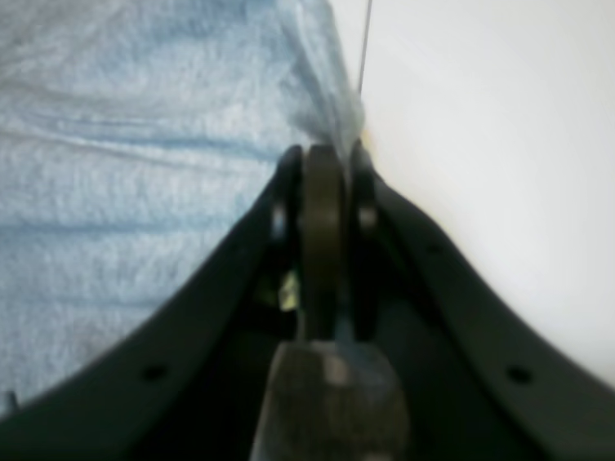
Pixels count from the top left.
[request] Is the spot at (57, 129) or the spot at (225, 324) the nearer one?
[A] the spot at (57, 129)
[B] the spot at (225, 324)
[reply] [B]
[request] What's the range from the camera to the spot at (238, 287)?
[A] 76 millimetres
[B] 38 millimetres
[reply] [A]
[request] What's the distance to the spot at (504, 144) from the camera position?
[A] 158 millimetres
[B] 85 millimetres
[C] 46 millimetres
[reply] [A]
[request] What distance is the spot at (526, 384) from the camera at?
[A] 55 millimetres
[B] 26 millimetres
[reply] [A]
[request] What's the range from the camera to the spot at (442, 126)?
[A] 334 millimetres
[B] 1395 millimetres
[C] 164 millimetres
[D] 683 millimetres
[reply] [C]
[request] quick q: the spot at (2, 64) under 380 millimetres from the cam?
[A] No
[B] Yes
[reply] [B]
[request] What's the distance between the spot at (442, 126) and the spot at (225, 324)?
[A] 70 millimetres
[B] 226 millimetres
[C] 126 millimetres
[D] 39 millimetres
[reply] [C]
